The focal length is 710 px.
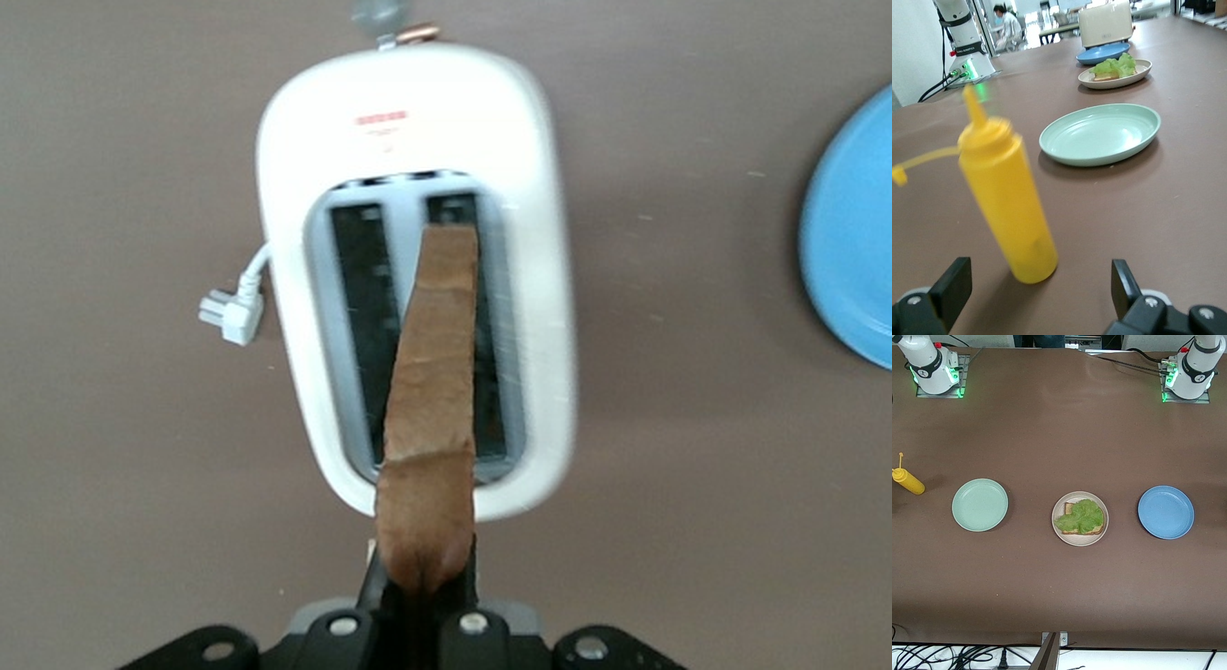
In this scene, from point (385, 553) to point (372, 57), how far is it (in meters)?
0.212

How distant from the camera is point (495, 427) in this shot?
0.336 meters

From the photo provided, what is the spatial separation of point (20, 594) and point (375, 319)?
479 millimetres

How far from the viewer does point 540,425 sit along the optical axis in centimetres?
32.3

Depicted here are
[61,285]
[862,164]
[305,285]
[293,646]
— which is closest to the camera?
[293,646]

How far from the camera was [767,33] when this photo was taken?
1.317 feet

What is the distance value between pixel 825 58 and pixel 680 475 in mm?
290

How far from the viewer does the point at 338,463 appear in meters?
0.340

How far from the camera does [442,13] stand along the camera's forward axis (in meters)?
0.417

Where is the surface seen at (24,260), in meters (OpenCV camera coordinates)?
(-0.297, -0.053, 0.501)

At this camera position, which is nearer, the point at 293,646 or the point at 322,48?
the point at 293,646

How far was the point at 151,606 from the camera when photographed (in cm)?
59.5

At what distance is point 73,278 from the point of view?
0.502 metres

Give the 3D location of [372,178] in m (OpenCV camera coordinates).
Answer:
(-0.031, -0.067, 0.299)

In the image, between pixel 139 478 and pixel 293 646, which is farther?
pixel 139 478

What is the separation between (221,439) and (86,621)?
0.733ft

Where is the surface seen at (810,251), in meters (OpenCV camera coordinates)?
(0.224, -0.051, 0.421)

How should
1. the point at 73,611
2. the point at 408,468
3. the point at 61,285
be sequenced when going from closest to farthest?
the point at 408,468
the point at 61,285
the point at 73,611

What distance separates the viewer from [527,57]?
1.380ft

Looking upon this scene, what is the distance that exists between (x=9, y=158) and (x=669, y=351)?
0.465 metres

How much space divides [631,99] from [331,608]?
0.379 m

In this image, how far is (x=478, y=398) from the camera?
1.102ft

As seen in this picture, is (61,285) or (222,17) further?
(61,285)
